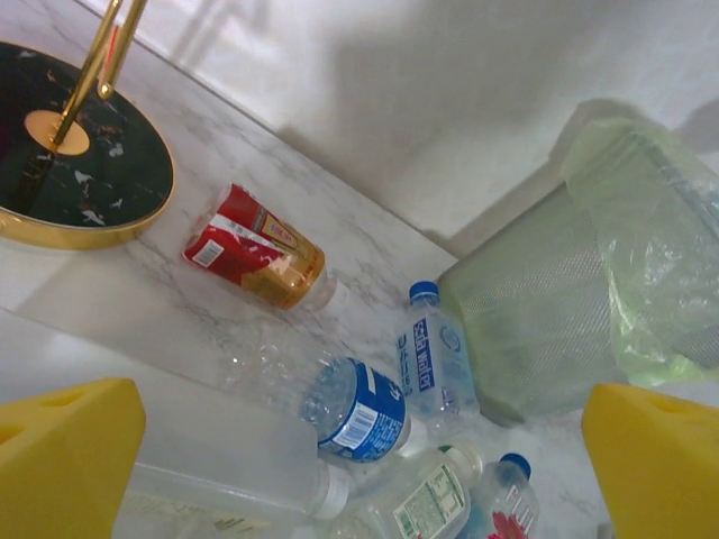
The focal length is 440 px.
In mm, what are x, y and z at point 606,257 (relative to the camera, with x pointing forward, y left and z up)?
(379, -215, 9)

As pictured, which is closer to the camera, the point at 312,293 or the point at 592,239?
the point at 312,293

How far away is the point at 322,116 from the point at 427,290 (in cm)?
23.2

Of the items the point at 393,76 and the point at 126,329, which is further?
the point at 393,76

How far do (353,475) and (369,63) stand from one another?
39.4 cm

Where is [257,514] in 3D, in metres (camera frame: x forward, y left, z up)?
(0.213, 0.049, -0.121)

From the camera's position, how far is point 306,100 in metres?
0.490

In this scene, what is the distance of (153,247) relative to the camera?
309 mm

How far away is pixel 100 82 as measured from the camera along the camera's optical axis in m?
0.188

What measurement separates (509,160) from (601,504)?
0.482 meters

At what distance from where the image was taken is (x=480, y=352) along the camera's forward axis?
469 millimetres

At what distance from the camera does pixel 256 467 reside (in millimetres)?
218

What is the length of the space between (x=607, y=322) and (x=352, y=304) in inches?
9.17

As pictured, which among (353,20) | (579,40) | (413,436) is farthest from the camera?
(579,40)

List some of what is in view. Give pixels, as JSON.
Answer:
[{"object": "blue-labelled clear bottle", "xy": [360, 410]}, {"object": "soda-water bottle", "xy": [433, 359]}]

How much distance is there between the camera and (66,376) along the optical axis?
18.0 centimetres

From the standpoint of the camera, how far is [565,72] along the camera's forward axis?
0.484 m

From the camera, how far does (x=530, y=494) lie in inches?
14.70
